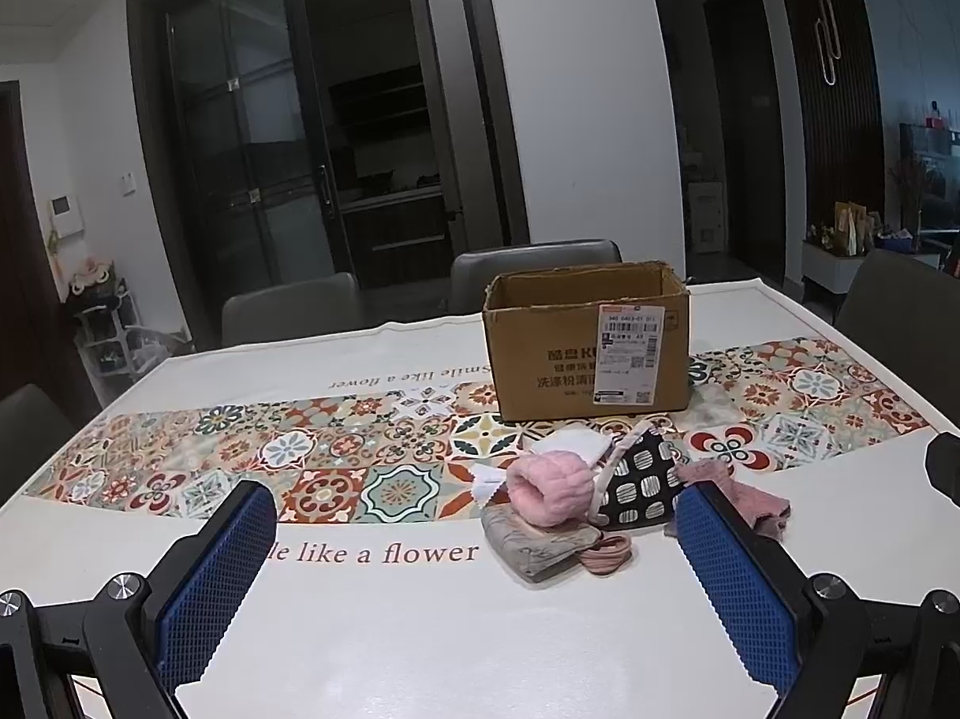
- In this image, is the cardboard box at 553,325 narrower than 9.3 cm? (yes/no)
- no
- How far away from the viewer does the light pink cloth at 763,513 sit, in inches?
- 13.6 in
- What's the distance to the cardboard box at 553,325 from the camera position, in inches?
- 20.6 in
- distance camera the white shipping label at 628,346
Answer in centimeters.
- 51.8 cm
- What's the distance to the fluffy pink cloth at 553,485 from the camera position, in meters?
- 0.376 m
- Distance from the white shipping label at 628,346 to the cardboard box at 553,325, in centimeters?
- 8.7 cm
